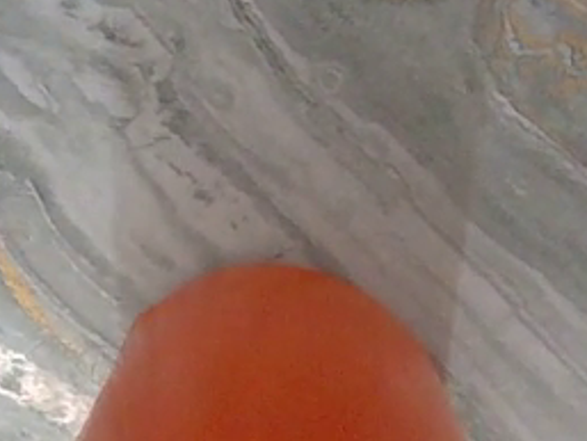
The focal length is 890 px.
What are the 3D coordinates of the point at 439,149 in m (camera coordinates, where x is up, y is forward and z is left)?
(0.010, 0.136, -0.022)

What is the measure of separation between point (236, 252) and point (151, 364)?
0.033m

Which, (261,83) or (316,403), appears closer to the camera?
(316,403)

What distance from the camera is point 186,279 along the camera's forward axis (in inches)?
5.59

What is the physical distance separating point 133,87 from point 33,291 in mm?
37

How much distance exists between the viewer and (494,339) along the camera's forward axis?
14.1 cm

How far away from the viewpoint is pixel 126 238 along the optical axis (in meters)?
0.141

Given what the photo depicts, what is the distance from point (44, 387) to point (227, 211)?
0.044 metres

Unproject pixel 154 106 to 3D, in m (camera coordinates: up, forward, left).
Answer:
(0.017, 0.138, 0.021)

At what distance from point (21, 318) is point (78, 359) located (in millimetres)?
12

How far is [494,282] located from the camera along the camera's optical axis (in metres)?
0.139

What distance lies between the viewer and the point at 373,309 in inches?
5.30

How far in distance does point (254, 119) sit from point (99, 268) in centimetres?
3.4

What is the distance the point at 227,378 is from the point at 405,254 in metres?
0.051

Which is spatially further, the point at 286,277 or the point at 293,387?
the point at 286,277

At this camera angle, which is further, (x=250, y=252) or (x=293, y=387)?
(x=250, y=252)

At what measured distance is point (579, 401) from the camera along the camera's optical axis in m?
0.142

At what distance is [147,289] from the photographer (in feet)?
0.468

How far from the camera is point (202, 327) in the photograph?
0.384ft

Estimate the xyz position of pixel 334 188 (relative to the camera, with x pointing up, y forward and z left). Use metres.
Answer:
(0.005, 0.138, -0.006)

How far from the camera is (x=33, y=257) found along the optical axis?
14.3 cm
